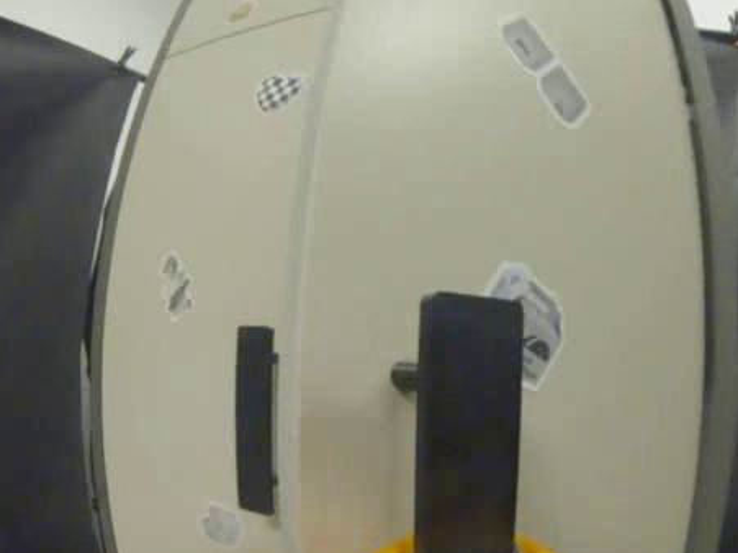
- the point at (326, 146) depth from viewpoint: 17.9 centimeters
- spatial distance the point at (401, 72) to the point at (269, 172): 24.6 centimeters
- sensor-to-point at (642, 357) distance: 23.0 centimeters
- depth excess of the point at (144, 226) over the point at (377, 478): 31.1 centimeters
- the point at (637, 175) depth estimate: 24.5 centimeters
